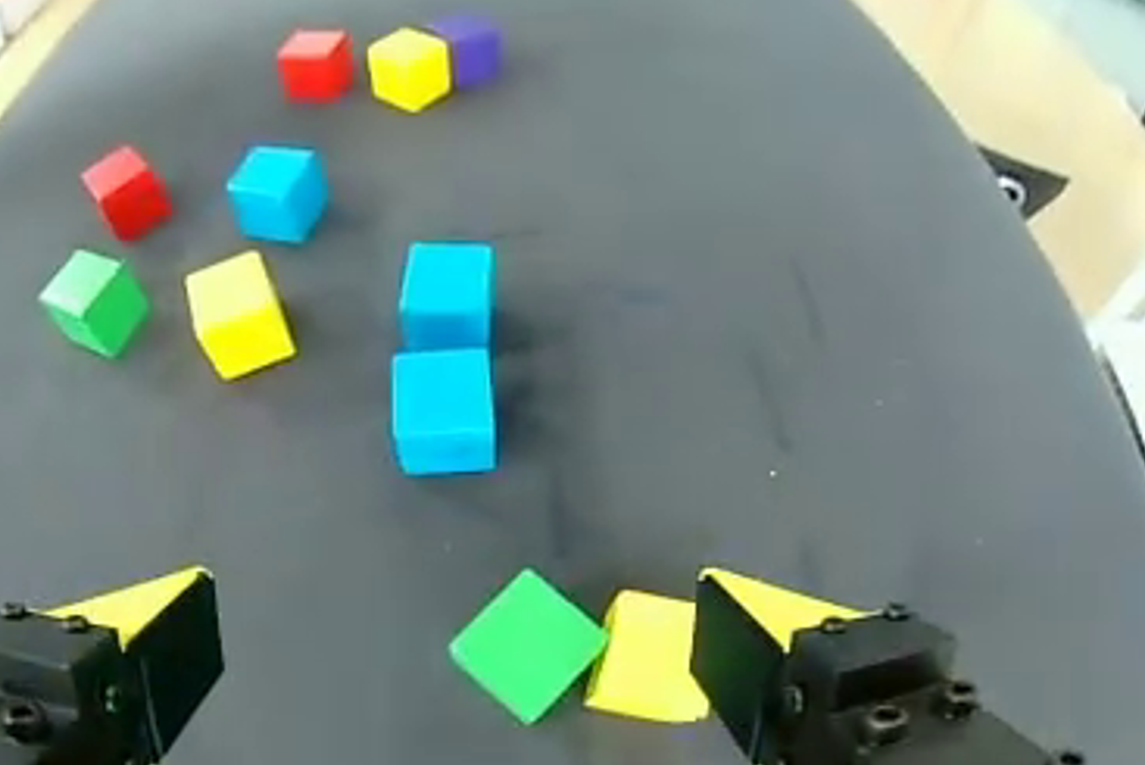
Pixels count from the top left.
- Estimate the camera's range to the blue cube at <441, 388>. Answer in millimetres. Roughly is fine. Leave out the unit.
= 200
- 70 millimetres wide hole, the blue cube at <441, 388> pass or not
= Yes.
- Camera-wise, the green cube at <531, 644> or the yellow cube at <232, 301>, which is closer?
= green cube
